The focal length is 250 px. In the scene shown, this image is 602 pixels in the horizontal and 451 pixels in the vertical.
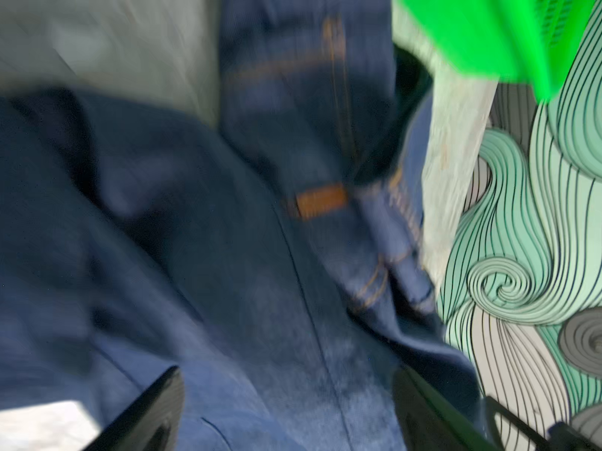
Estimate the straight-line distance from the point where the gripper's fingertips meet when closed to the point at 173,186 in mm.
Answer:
81

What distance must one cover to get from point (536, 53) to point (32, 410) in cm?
39.2

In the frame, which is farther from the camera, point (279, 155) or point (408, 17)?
point (408, 17)

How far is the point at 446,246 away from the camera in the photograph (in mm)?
498

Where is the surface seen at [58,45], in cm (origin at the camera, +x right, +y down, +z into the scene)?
(-10.1, -7.0, 10.1)

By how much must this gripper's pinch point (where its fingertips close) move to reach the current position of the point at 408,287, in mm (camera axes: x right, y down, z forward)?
(61, -23, 42)

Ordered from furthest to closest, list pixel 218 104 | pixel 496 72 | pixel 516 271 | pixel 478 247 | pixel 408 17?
pixel 478 247
pixel 516 271
pixel 496 72
pixel 408 17
pixel 218 104

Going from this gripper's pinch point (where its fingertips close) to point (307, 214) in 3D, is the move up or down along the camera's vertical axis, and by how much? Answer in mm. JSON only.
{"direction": "up", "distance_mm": 58}

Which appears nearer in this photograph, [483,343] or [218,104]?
[218,104]

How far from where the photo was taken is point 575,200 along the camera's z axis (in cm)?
45.6

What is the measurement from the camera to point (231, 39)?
130 mm

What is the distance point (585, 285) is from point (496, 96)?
0.355 meters

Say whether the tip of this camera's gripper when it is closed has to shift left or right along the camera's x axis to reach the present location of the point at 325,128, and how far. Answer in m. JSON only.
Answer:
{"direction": "right", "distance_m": 0.018}

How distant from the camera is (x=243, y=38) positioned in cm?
12.8

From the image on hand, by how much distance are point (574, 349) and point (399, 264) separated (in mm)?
582

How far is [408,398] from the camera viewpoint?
0.083 metres

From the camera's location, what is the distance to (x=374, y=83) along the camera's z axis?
13.6 centimetres

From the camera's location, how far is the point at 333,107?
5.36 inches

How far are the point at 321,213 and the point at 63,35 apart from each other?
0.425 feet

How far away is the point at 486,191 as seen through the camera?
0.548 metres

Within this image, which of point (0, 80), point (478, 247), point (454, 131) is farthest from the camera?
point (478, 247)

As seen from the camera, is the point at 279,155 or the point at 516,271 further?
the point at 516,271

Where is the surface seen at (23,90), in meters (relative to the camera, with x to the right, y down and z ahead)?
(-0.112, -0.051, 0.097)

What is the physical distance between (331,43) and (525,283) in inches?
23.25

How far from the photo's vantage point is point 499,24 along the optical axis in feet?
0.658

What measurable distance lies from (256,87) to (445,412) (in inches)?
5.60

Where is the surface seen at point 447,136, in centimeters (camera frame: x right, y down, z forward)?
(20.6, -11.8, 37.4)
